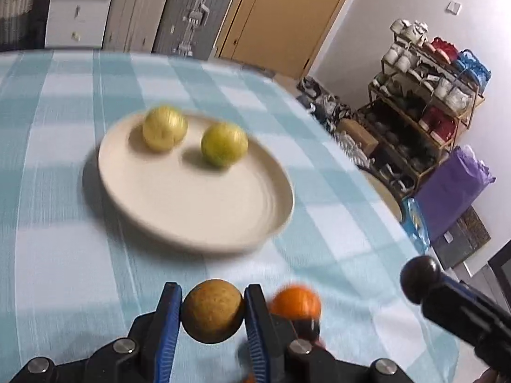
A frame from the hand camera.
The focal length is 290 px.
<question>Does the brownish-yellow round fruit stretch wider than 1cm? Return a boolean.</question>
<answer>True</answer>
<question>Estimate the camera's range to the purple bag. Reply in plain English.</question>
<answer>That's 109.7cm.</answer>
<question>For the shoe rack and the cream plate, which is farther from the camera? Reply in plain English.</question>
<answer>That would be the shoe rack.</answer>
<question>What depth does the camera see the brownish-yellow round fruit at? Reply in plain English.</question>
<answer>The depth is 11.0cm.</answer>
